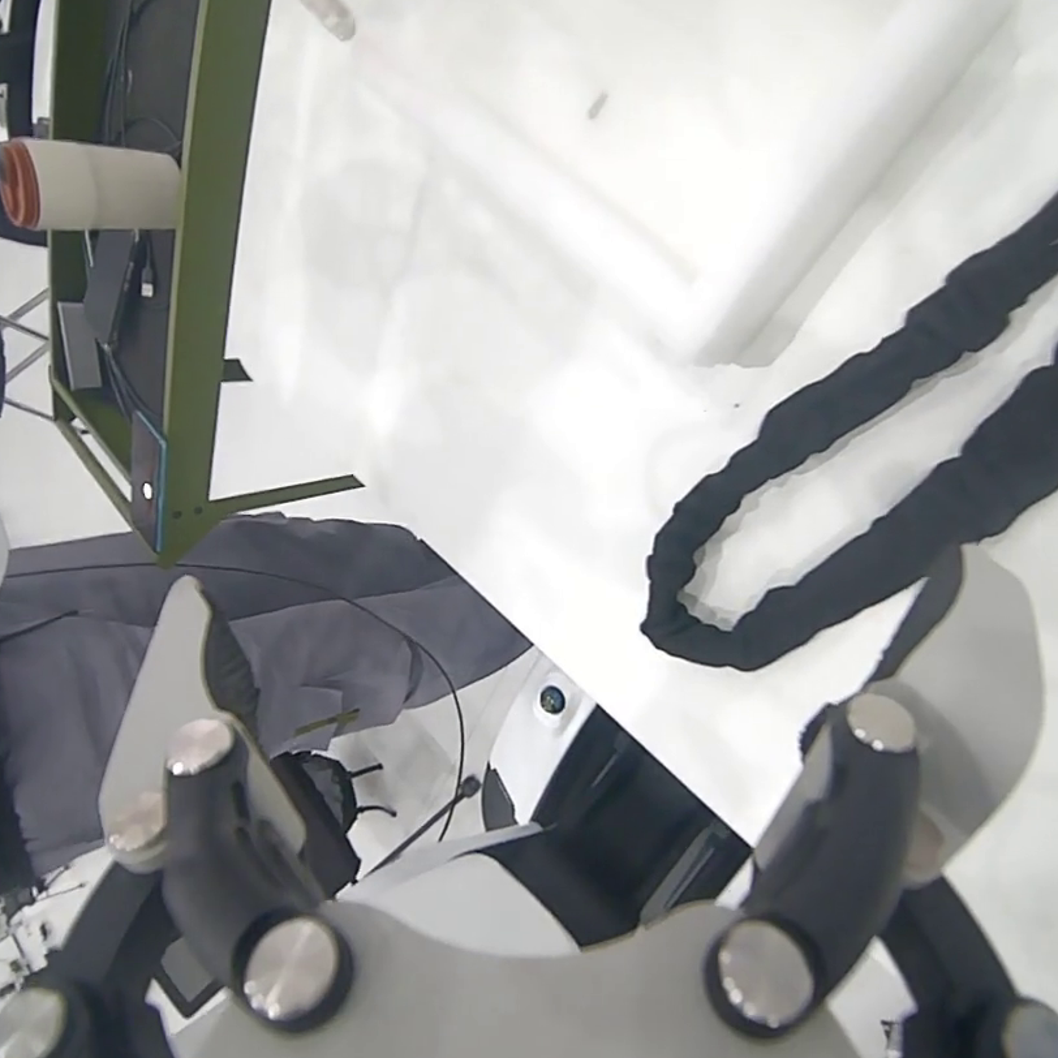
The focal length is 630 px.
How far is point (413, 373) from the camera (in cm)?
41.2
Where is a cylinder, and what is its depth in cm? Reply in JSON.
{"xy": [51, 183], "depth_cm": 52.6}
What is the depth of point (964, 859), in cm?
28.0
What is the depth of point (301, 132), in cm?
41.6
